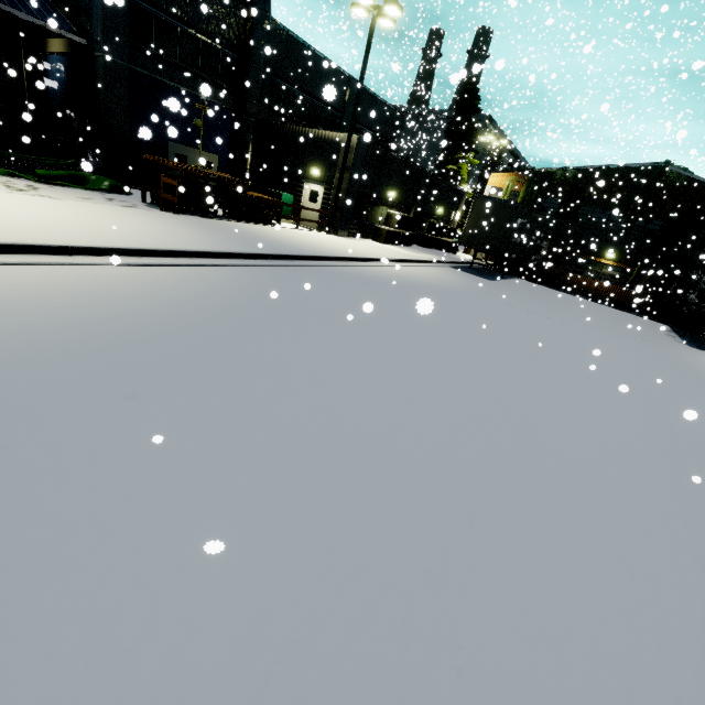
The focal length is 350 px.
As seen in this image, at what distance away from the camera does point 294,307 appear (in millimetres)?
7383

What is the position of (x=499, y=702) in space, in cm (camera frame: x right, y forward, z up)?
(83, 198, -197)

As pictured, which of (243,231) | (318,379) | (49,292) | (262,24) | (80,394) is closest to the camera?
(80,394)

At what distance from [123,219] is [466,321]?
1012cm

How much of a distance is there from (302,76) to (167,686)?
28933 millimetres

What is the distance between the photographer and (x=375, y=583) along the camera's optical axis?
244 cm

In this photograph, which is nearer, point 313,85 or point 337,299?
point 337,299

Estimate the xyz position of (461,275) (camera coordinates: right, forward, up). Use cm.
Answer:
(588, 1911, 415)

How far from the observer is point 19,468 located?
8.43ft

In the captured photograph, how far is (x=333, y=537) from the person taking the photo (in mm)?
2680

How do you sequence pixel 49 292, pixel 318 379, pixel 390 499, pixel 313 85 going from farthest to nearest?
pixel 313 85 → pixel 49 292 → pixel 318 379 → pixel 390 499

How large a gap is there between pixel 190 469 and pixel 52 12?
77.0 ft

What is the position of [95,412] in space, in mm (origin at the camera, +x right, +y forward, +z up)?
(-2377, 3258, -555)

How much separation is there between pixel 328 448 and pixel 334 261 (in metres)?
10.5

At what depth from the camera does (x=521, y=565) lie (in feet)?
9.41

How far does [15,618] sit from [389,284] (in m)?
11.4

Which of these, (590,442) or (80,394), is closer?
(80,394)

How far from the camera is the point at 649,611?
2.76 metres

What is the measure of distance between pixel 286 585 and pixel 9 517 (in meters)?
1.82

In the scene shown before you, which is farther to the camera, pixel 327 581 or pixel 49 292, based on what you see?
pixel 49 292

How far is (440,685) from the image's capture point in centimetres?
199

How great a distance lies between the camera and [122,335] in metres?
4.66

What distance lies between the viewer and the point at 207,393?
393 centimetres
